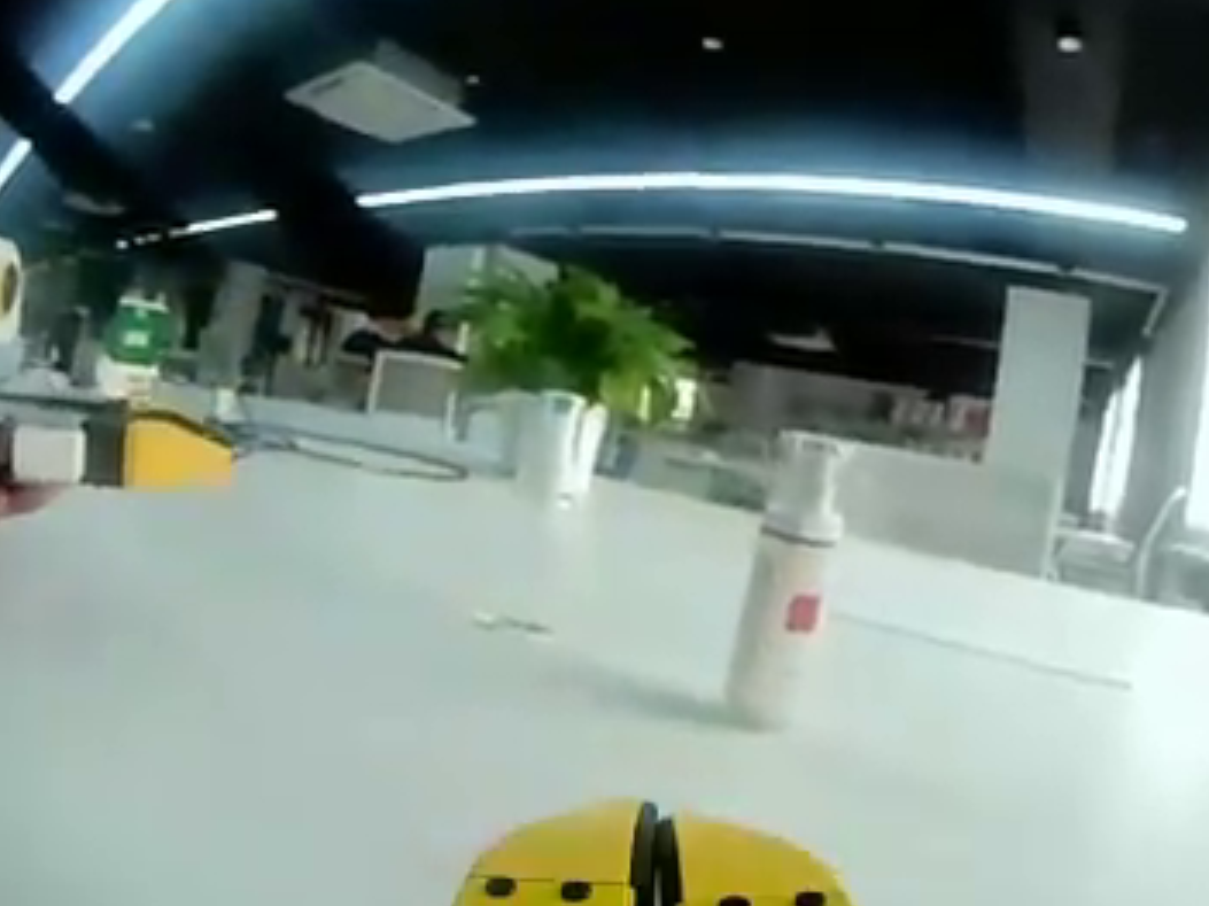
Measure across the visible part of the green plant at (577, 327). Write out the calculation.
Real size: about 16.0 cm
Opposite edges: (564, 387), (589, 273)
Size in pixels = sqrt((589 - 564)^2 + (387 - 273)^2) = 117 px
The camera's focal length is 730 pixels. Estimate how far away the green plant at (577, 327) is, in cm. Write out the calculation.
Depth = focal length * real size / size in pixels = 730 * 16.0 / 117 = 99.8 cm
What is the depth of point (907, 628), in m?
0.532
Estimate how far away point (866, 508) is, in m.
1.265
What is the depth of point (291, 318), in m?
4.529
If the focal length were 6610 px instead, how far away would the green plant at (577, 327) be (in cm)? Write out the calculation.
Depth = focal length * real size / size in pixels = 6610 * 16.0 / 117 = 903.9 cm
